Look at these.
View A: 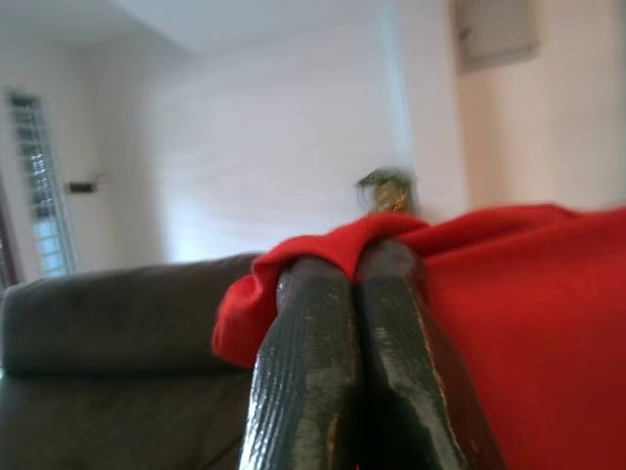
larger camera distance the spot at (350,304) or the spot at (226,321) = spot at (226,321)
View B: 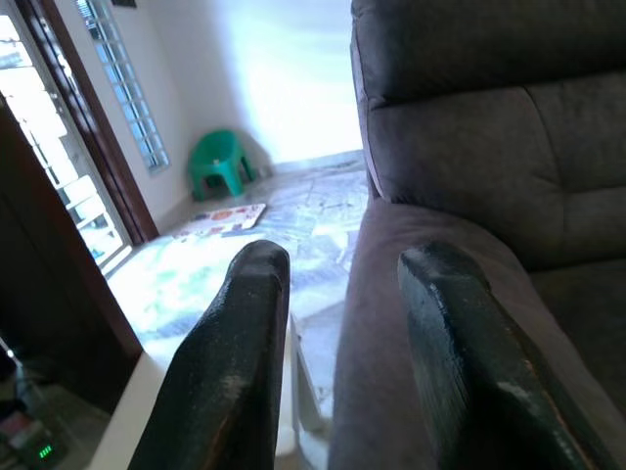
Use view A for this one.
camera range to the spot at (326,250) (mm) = 84
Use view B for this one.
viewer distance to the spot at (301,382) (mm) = 846
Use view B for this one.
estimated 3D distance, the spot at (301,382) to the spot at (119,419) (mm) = 356
